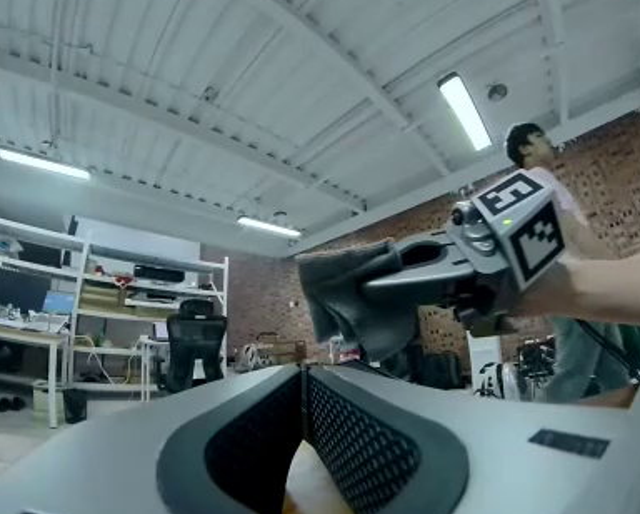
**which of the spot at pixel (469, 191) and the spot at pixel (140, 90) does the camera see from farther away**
the spot at pixel (469, 191)

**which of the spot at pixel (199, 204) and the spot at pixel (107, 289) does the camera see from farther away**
the spot at pixel (199, 204)

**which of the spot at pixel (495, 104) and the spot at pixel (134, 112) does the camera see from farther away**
the spot at pixel (495, 104)

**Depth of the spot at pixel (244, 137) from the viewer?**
2.92 m

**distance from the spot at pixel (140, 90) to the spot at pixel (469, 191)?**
4.53 m

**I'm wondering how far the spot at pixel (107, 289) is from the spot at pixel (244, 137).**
2.69 m

